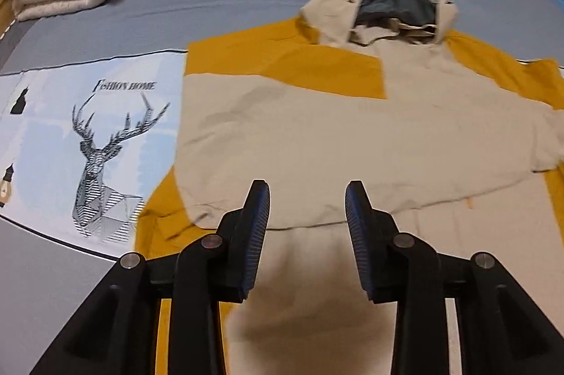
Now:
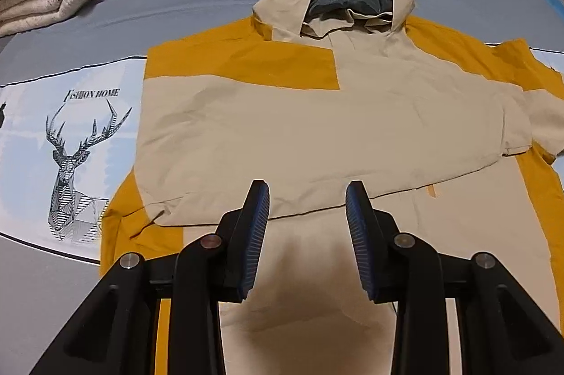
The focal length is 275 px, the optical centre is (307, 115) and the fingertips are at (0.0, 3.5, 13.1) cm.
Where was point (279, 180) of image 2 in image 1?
[326, 186]
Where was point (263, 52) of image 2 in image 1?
[311, 56]
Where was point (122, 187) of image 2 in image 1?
[160, 186]
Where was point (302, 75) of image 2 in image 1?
[350, 81]
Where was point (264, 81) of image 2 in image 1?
[313, 86]
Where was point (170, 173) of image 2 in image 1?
[215, 175]
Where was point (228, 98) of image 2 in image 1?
[275, 101]
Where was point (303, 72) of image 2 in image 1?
[351, 79]
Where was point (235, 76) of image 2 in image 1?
[283, 79]
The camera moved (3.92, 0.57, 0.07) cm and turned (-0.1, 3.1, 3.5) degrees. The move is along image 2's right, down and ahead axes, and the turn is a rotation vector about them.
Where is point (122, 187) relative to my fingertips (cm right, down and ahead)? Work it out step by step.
In image 1: (160, 186)
Lens distortion: too large to triangulate
Estimated depth ≈ 24.9 cm
Right of the camera ≈ -20.5 cm
Down from the camera ≈ 8.0 cm
Offset = (right, down, depth) − fingertips = (-20.5, 8.0, 24.9) − (0.0, 3.5, 13.1) = (-20.5, 4.5, 11.8) cm
Would the fingertips close on that exact spot? no
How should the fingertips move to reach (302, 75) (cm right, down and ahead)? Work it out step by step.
In image 1: (350, 81)
Lens distortion: small
With the camera's turn undone = (350, 81) rotated by (0.1, -3.1, -3.5) degrees = (333, 79)
Parallax in x = 333 − 302 = 31 px
Pixels from centre = 333 − 307 = 26 px
Depth = (focal length × move right − pixels from centre × move ahead) ÷ parallax = (275 × 3.92 − 26 × 0.07) ÷ 31 = (1078 − 1.82) ÷ 31 = 1076.18 ÷ 31 = 34.7 cm
Right of the camera = (x − centre x) × depth ÷ focal length = (302 − 307) × 34.7 ÷ 275 = -0.6 cm
Down from the camera = (y − centre y) × depth ÷ focal length = (75 − 115) × 34.7 ÷ 275 = -5.0 cm
Offset = (right, down, depth) − fingertips = (-0.6, -5.0, 34.7) − (0.0, 3.5, 13.1) = (-0.6, -8.5, 21.6) cm
Would the fingertips close on that exact spot? no
